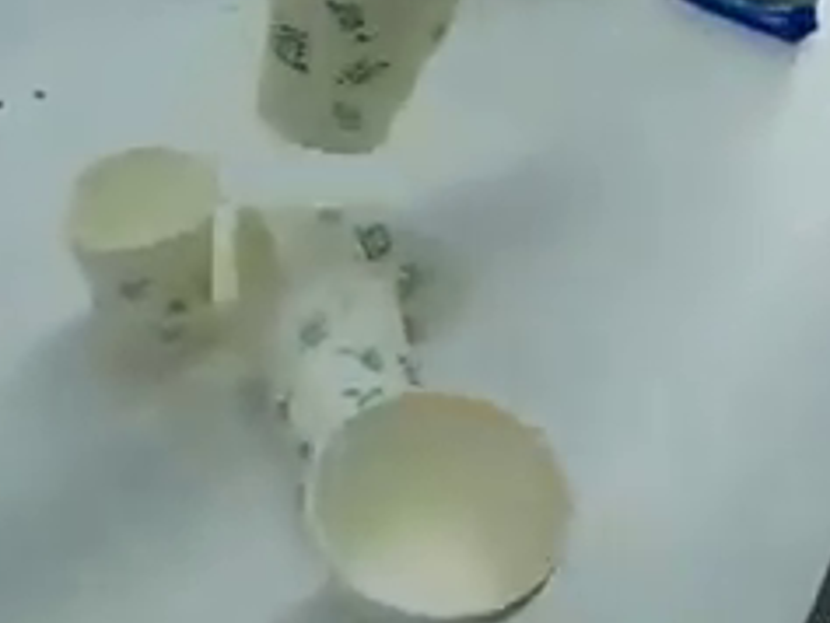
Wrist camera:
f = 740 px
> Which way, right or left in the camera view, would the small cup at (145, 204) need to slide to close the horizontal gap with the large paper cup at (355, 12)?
right
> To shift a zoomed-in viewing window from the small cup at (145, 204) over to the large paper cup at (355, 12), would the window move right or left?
right
